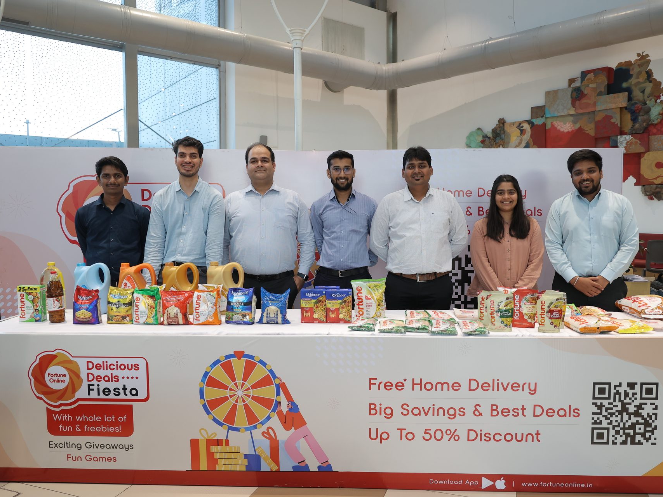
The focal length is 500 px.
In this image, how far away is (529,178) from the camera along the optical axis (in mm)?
3834

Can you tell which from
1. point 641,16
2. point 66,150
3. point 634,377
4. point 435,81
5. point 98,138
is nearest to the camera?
point 634,377

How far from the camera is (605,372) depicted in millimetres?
2122

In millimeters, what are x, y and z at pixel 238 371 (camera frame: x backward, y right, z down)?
(-2239, -417, 548)

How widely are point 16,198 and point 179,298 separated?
2385mm

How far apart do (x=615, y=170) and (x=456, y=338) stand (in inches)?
99.8

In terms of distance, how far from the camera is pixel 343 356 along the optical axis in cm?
221

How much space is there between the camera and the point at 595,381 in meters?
2.13

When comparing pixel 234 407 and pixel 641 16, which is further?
pixel 641 16

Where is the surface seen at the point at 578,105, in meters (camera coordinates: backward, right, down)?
(-7.19, 3.59, -2.09)

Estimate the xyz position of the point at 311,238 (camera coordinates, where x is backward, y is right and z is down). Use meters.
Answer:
(-3.35, -0.13, -0.06)

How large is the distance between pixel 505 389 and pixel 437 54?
6.98m

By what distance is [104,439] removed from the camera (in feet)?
7.62

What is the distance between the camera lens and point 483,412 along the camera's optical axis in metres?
2.18

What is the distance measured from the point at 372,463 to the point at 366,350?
0.51 m

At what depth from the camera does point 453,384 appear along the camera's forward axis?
7.14 ft

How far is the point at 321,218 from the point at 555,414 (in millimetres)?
1929

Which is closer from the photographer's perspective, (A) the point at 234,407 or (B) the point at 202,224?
(A) the point at 234,407

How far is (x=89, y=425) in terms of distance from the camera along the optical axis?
91.5 inches

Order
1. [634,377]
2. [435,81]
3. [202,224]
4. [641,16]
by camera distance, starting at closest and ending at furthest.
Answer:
1. [634,377]
2. [202,224]
3. [641,16]
4. [435,81]

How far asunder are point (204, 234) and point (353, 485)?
1776 mm

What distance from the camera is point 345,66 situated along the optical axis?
7986 millimetres

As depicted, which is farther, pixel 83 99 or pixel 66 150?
pixel 83 99
